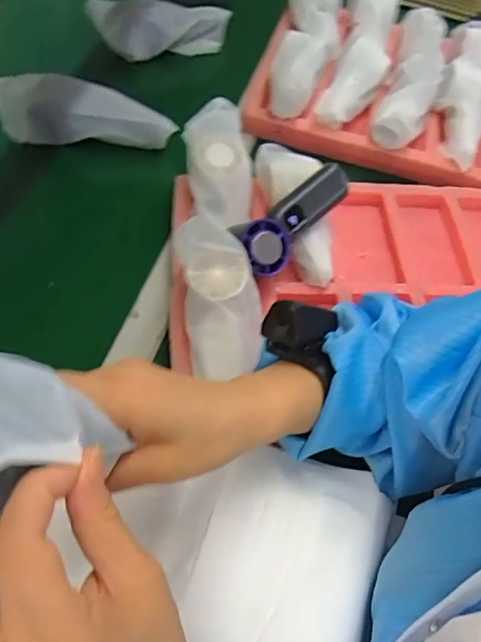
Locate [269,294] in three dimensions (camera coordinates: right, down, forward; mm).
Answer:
(31, -20, 523)

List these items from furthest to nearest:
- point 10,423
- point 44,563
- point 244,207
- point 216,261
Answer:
point 244,207 → point 216,261 → point 10,423 → point 44,563

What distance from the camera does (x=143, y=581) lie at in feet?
0.627

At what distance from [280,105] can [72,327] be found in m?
0.386

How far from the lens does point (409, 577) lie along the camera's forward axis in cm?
29.4

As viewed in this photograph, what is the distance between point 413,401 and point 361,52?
0.565 meters

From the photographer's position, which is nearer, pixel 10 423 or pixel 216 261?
pixel 10 423

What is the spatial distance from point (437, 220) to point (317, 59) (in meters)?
0.266

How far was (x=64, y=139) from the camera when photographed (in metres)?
0.651

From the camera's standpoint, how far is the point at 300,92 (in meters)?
0.657

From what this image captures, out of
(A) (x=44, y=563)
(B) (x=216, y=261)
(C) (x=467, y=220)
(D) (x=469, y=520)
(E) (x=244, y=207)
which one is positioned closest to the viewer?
(A) (x=44, y=563)

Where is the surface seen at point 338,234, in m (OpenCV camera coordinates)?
(0.116, -0.091, 0.597)

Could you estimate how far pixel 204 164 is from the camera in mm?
556

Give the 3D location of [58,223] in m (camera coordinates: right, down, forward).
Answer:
(-0.222, -0.109, 0.657)

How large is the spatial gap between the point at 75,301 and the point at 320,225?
32.8 centimetres

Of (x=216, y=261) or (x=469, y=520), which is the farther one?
(x=216, y=261)

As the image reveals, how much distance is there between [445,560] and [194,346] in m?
0.277

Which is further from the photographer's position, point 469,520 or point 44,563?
point 469,520

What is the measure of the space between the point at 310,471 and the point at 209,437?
165 millimetres

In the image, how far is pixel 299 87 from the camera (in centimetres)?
65.9

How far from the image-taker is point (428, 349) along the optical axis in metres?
0.309

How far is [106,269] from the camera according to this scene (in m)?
0.678

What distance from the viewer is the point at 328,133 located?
698mm
